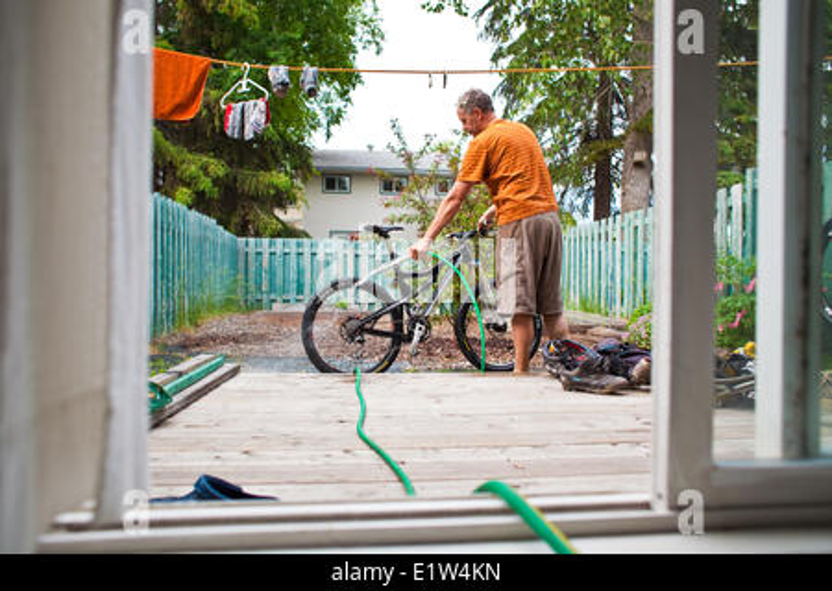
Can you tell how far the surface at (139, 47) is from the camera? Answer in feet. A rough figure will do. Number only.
4
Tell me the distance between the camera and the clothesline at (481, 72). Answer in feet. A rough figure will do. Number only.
16
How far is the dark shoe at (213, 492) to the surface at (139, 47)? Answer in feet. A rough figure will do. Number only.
3
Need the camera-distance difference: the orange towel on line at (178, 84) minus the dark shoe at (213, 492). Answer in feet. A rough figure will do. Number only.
9
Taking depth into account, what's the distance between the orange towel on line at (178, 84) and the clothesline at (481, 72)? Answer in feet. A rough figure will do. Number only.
7
